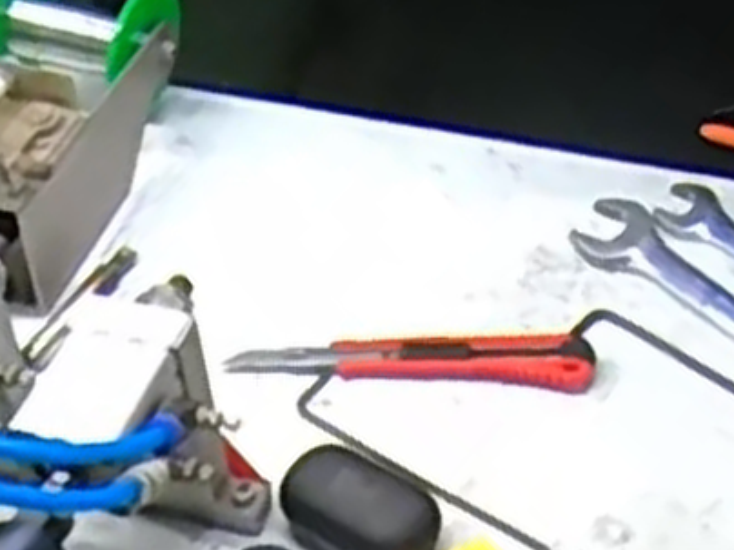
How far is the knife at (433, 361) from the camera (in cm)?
61.8
